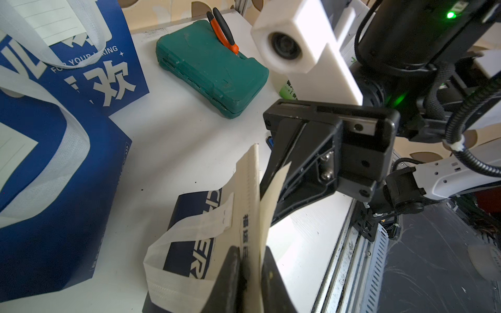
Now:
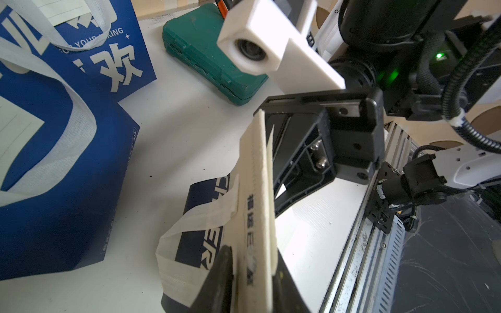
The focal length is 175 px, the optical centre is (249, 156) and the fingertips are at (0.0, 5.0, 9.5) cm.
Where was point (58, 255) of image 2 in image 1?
[48, 276]
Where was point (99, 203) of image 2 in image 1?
[90, 220]
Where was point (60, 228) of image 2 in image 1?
[50, 249]
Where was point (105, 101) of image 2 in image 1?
[98, 119]
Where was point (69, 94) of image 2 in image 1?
[63, 115]
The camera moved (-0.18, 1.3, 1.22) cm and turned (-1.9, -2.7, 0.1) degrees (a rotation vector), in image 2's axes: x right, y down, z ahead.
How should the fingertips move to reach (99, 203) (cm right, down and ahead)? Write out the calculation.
Same point in image 1: (90, 220)
Lens distortion: small
Corrected for the turn = (90, 220) rotated by (1.9, 2.7, -0.1) degrees = (106, 211)
Parallax in y = 211 - 203 = 8 px, too small to triangulate
Depth by eye ≈ 21.2 cm
Right of the camera ≈ -18.3 cm
Down from the camera ≈ 5.4 cm
Offset = (right, down, depth) - fingertips = (-18.3, 5.4, 21.2) - (0.0, 5.0, 9.5) = (-18.3, 0.4, 11.7) cm
Is that point where the fingertips would close? no
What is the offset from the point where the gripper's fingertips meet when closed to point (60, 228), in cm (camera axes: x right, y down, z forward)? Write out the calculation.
Same point in image 1: (50, 249)
Lens distortion: small, but non-square pixels can throw off triangulation
Depth by eye ≈ 16.7 cm
Right of the camera ≈ -18.2 cm
Down from the camera ≈ 6.5 cm
Offset = (right, down, depth) - fingertips = (-18.2, 6.5, 16.7) - (0.0, 5.0, 9.5) = (-18.2, 1.5, 7.2) cm
Is that point where the fingertips would close? no
